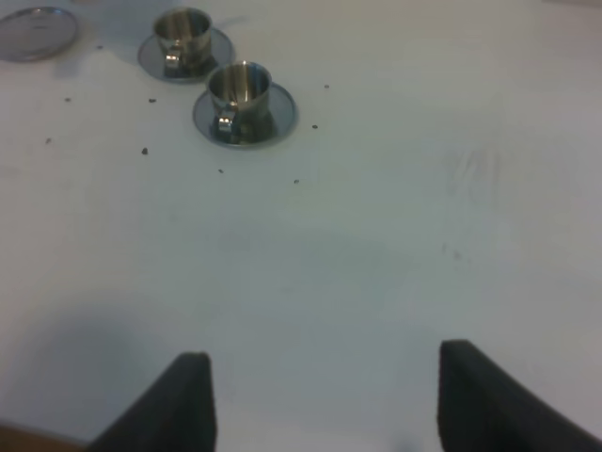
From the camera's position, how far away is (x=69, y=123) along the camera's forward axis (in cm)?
53.1

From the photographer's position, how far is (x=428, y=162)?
504 millimetres

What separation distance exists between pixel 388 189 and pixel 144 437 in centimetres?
41.4

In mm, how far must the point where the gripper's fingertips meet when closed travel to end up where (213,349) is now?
282

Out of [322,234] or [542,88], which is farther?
[542,88]

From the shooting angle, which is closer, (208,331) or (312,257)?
(208,331)

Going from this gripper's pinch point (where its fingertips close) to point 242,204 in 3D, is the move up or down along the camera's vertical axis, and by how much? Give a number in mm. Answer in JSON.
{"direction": "up", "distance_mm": 48}

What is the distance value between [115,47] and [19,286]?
0.971 ft

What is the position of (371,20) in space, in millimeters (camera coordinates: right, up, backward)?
(75, 229, -641)

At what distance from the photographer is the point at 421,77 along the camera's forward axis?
0.58m

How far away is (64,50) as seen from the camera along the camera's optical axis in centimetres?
60.1

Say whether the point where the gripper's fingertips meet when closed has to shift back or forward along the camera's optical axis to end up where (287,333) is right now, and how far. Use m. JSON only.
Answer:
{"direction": "forward", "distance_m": 0.278}

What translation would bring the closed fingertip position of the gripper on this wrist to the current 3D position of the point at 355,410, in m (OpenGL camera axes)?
(0.030, -0.086, -0.245)

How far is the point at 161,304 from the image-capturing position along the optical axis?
41.2cm

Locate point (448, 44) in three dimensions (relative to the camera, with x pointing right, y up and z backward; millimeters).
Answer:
(154, 193, -612)

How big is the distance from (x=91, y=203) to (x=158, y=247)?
75mm

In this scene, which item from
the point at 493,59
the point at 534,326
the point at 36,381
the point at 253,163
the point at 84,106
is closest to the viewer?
the point at 36,381

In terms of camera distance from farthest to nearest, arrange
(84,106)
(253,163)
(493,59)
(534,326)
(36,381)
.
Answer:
(493,59) → (84,106) → (253,163) → (534,326) → (36,381)

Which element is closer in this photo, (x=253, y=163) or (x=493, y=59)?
(x=253, y=163)

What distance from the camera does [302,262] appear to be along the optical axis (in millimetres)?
436

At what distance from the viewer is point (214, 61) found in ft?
1.89

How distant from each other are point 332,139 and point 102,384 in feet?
0.92

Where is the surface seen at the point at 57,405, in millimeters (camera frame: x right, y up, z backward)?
(-155, -113, -366)

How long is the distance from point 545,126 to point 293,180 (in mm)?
241

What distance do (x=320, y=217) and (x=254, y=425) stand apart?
17.3 centimetres

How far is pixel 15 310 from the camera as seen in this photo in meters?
0.41

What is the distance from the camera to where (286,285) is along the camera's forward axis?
422 mm
